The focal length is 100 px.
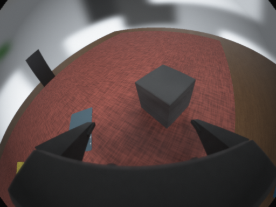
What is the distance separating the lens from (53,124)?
180 mm

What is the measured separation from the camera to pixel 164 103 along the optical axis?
0.100 m

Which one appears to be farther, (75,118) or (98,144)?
(75,118)

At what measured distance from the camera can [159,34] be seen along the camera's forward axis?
0.436 m

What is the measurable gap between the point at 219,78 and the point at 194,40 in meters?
0.272

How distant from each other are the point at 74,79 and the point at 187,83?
324 mm

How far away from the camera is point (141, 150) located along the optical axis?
122 mm

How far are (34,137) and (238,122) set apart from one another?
4.561 ft

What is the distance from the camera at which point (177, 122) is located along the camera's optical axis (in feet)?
0.450

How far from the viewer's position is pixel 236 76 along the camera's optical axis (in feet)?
3.501

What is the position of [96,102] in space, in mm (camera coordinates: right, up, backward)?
(-81, 2, -194)

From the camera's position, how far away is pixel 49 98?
0.837 ft

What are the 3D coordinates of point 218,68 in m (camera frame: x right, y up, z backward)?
(0.206, 0.090, -0.198)

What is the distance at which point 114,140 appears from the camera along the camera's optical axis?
0.138 m

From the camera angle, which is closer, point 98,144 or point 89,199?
point 89,199

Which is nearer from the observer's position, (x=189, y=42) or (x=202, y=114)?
(x=202, y=114)

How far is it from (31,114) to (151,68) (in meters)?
0.445

